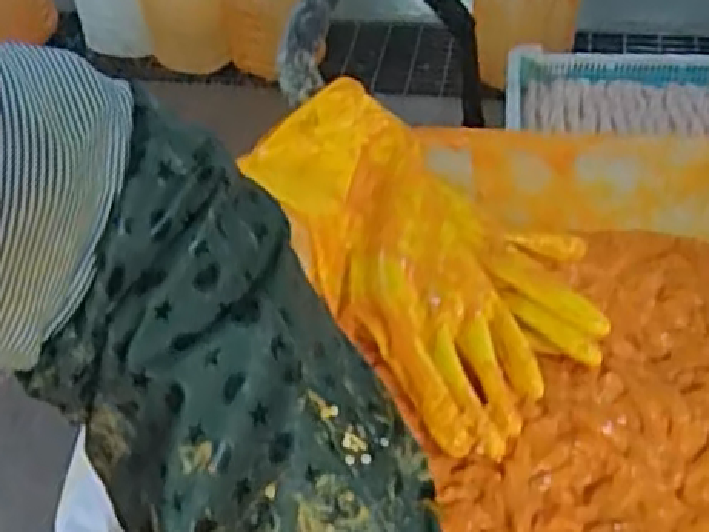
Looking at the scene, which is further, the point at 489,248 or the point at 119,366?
the point at 489,248

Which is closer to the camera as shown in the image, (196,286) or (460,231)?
(196,286)

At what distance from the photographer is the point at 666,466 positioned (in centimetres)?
61.7

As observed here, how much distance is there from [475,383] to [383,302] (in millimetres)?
88

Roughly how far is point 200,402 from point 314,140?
0.480 meters

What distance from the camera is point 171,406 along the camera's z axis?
1.024ft

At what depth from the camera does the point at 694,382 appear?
664 mm

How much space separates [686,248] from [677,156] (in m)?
0.078

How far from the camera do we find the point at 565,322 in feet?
2.208

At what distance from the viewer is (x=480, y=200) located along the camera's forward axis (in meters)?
0.827

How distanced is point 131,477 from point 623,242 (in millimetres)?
564

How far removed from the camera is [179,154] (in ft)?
1.092

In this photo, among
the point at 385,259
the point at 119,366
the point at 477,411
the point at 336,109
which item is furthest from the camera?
the point at 336,109

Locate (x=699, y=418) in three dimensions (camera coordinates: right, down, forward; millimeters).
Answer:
(229, 102, 632)

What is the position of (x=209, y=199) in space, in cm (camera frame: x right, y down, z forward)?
(-5.0, -2.3, 32.8)

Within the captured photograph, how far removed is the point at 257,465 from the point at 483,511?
12.89 inches

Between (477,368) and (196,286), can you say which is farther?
(477,368)

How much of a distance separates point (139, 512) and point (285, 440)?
62 mm

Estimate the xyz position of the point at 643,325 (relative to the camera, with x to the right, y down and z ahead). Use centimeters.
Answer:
(21.9, 4.5, 72.0)

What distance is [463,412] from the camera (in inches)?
24.64

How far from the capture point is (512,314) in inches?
26.87

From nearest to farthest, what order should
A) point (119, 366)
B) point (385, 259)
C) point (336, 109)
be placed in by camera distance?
point (119, 366) < point (385, 259) < point (336, 109)

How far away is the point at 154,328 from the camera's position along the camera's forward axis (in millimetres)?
319
